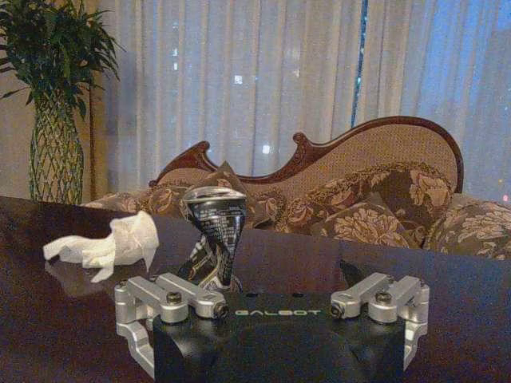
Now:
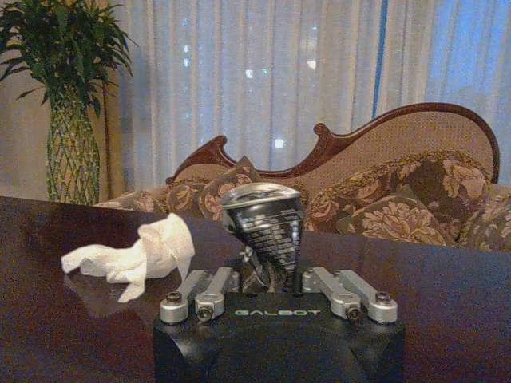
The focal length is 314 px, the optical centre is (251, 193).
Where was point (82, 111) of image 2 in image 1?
[67, 113]
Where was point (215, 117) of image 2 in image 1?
[200, 123]
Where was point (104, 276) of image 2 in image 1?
[80, 262]
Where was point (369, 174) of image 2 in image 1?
[342, 182]
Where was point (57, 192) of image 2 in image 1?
[39, 192]
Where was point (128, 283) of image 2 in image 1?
[101, 268]
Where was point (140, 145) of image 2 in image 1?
[125, 148]
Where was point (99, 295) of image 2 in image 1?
[75, 278]
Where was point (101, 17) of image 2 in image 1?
[89, 21]
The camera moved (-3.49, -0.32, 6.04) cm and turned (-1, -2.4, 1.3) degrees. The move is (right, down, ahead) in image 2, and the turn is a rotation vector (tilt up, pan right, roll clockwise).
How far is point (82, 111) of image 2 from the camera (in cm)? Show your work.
Match in image 1: (67, 113)
Lens distortion: small
Corrected for the turn = (67, 113) rotated by (1, 2.4, -1.3) degrees = (82, 113)
Shift in y = 113 - 111 = 2 px, too small to triangulate
Depth by eye ≈ 194.9 cm
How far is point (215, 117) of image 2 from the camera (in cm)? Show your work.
Match in image 1: (200, 123)
Lens distortion: small
Corrected for the turn = (200, 123) rotated by (1, 2.4, -1.3) degrees = (212, 119)
Shift in x = 212 - 215 = -3 px, too small to triangulate
Depth by eye ≈ 246.5 cm
